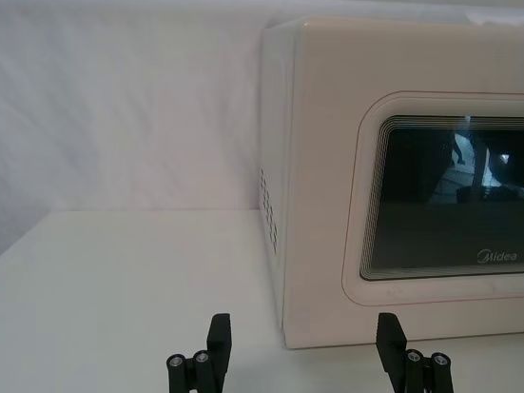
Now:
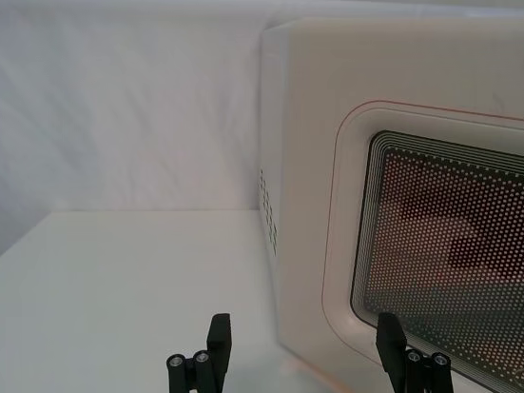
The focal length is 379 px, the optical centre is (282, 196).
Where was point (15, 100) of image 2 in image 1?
[15, 99]
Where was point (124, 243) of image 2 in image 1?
[124, 242]
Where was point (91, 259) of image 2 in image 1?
[91, 258]
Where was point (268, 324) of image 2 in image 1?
[269, 323]
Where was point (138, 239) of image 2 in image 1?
[138, 238]
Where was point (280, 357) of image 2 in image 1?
[281, 356]
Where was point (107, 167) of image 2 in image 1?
[107, 167]
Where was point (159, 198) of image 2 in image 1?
[159, 197]
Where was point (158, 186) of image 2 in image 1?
[158, 185]
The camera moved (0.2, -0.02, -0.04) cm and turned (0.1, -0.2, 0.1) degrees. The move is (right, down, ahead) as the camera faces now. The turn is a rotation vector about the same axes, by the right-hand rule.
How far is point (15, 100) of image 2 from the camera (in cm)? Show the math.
Same point in image 1: (15, 99)
Lens distortion: small
With the camera's turn undone = (15, 99) rotated by (-0.1, 0.2, -0.1) degrees = (17, 100)
Shift in x = 17 − 15 = 2 px, too small to triangulate
Depth ≈ 48.8 cm
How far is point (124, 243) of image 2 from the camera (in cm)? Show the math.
Same point in image 1: (124, 242)
Lens distortion: small
With the camera's turn undone = (124, 242) rotated by (-0.1, 0.2, -0.1) degrees = (126, 243)
Shift in x = 126 − 124 = 2 px, too small to triangulate
Depth ≈ 47.2 cm
